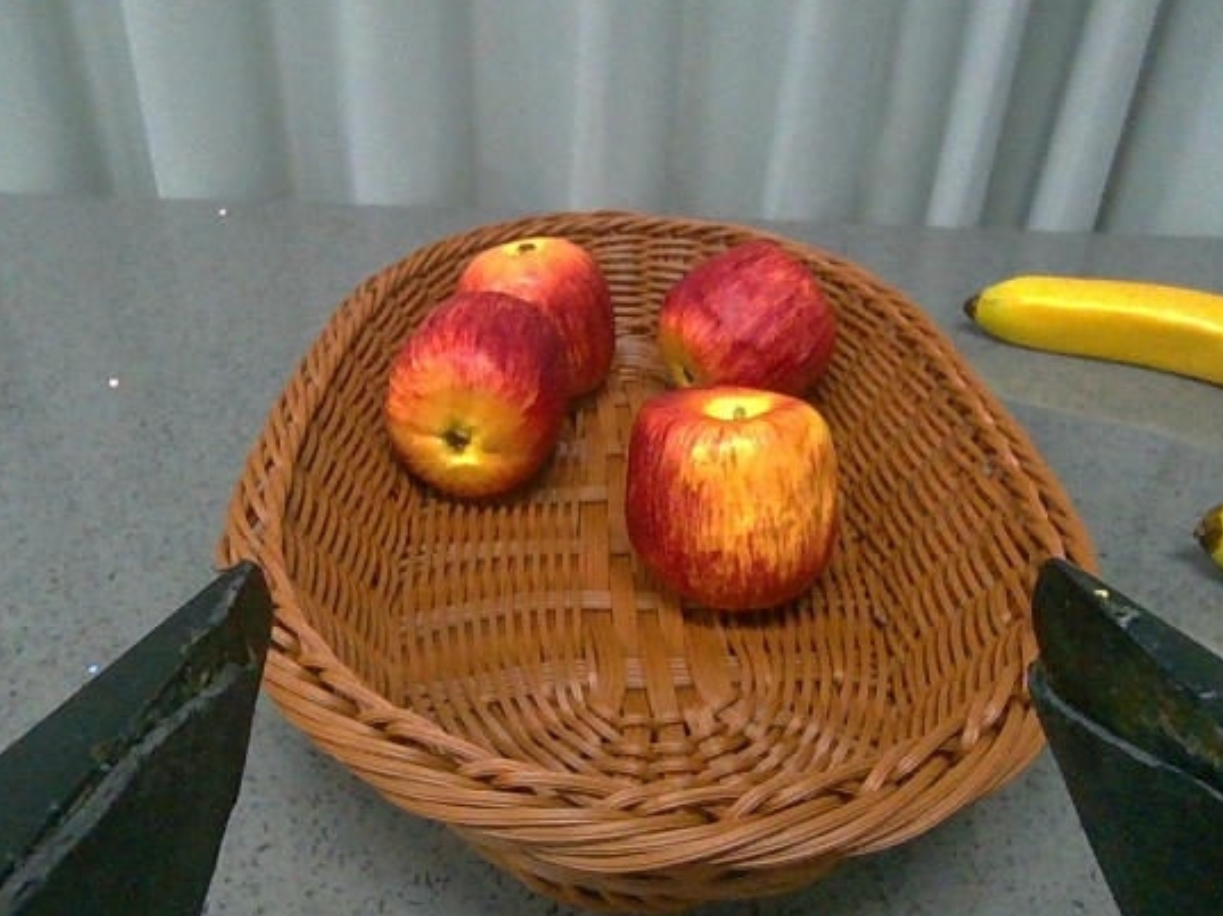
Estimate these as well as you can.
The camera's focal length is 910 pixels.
To grasp the yellow-streaked apple at x=477, y=395, what opening width is needed?
6.4cm.
Which of the yellow-streaked apple at x=477, y=395 and the apple basket at x=638, y=748 is at the greater distance from the camera?
The yellow-streaked apple.
